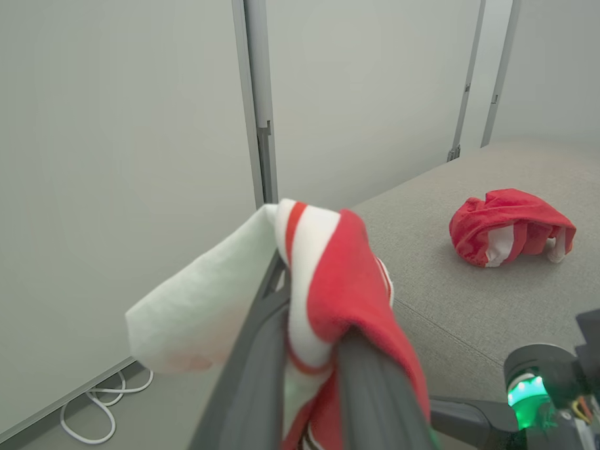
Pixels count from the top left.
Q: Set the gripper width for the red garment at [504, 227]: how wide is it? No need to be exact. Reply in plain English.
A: Edge to edge, the red garment at [504, 227] spans 9 cm.
